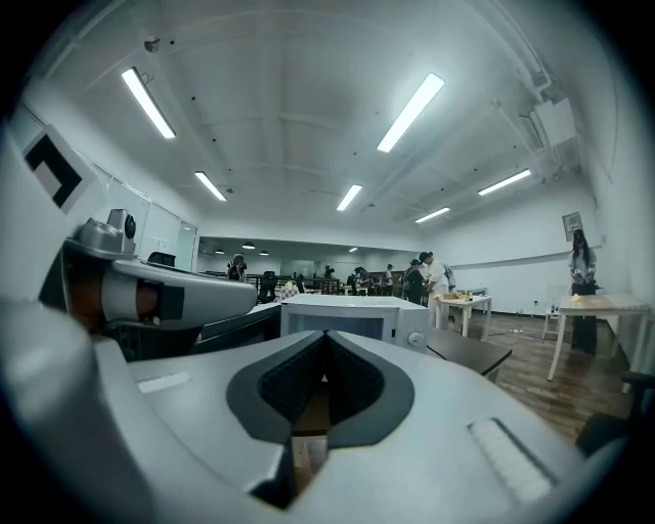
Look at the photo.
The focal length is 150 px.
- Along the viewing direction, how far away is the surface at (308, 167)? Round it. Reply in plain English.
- Roughly 3.5 m.
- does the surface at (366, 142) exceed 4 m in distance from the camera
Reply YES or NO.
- NO.
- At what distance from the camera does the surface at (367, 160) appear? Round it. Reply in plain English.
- Roughly 3.1 m from the viewpoint.
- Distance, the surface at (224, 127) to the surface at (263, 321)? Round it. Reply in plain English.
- About 3.8 m.
